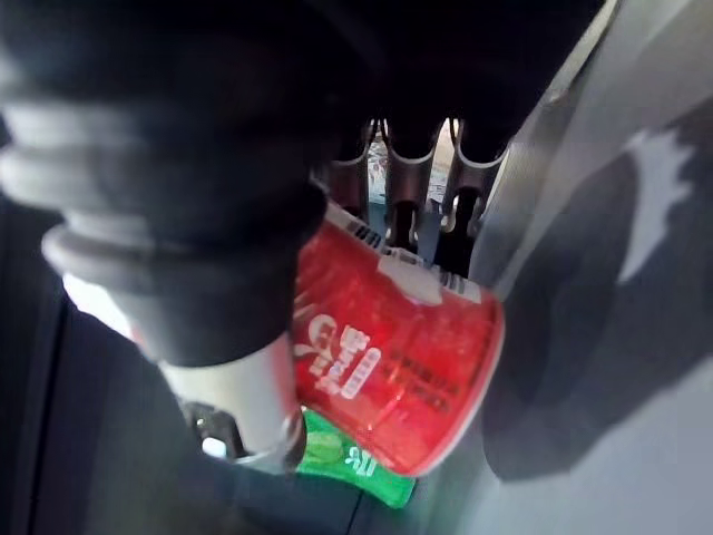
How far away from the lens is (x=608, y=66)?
0.110m

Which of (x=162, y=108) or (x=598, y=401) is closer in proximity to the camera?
(x=162, y=108)

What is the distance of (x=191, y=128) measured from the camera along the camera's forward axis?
4.1 centimetres

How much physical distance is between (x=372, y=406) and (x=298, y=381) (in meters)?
0.020

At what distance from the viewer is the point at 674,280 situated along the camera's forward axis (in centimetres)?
5.1

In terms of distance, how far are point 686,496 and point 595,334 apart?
36 mm

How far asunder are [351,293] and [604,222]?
6.3cm

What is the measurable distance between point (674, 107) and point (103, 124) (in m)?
0.097

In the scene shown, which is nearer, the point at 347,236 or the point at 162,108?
the point at 162,108

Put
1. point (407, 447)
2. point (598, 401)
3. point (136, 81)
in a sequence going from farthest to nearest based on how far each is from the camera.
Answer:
point (407, 447) > point (598, 401) > point (136, 81)

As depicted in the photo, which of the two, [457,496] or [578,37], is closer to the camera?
[578,37]

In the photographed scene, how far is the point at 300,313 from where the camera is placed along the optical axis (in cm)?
8.5

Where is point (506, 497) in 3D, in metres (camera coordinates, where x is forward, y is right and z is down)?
(0.085, 0.040, 0.055)

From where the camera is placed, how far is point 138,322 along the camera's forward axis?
0.058m

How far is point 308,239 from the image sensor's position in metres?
0.059

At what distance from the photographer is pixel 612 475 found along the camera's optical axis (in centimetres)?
5.1

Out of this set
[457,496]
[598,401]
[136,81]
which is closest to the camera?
[136,81]

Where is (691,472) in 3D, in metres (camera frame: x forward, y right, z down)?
(0.038, 0.040, 0.022)

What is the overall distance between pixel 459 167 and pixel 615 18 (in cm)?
7.4

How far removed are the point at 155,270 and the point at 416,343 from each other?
5.8 cm

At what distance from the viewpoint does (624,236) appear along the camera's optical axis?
0.069 meters

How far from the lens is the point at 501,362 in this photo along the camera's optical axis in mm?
121

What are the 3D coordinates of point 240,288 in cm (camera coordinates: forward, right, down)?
(5.5, -1.7, 0.1)
